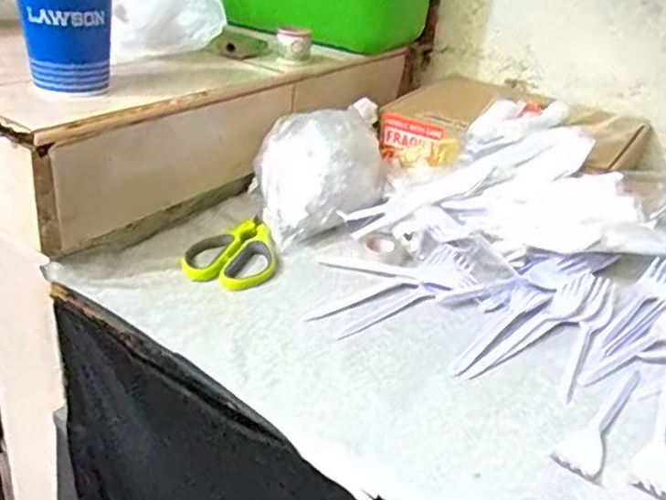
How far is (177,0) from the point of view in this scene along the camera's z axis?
66.4cm

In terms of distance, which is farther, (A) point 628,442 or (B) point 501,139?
(B) point 501,139

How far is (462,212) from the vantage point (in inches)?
23.84

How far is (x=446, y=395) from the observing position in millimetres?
454

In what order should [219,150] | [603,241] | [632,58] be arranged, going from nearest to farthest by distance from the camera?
[603,241]
[219,150]
[632,58]

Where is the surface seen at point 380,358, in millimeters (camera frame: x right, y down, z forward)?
(35, 81, 483)

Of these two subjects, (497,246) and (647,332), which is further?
(497,246)

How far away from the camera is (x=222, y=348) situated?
0.48 meters

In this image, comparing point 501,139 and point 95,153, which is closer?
point 95,153

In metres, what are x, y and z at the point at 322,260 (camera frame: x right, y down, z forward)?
(-0.010, 0.010, 0.582)

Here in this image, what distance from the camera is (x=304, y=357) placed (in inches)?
18.81

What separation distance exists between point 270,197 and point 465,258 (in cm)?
18.4

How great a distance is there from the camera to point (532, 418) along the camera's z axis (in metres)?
0.44

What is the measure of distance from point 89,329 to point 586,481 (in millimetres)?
381

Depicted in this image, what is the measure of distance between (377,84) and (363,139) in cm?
23.2

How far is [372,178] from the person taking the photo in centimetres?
63.1

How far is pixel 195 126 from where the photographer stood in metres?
0.58

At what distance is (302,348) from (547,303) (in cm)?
20.9

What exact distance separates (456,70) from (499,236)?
379 millimetres

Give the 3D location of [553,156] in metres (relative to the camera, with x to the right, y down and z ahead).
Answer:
(0.218, -0.092, 0.642)

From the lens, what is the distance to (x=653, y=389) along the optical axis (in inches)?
18.29

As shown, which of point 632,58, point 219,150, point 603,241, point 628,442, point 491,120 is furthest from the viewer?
point 632,58

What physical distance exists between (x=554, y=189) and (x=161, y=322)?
377mm
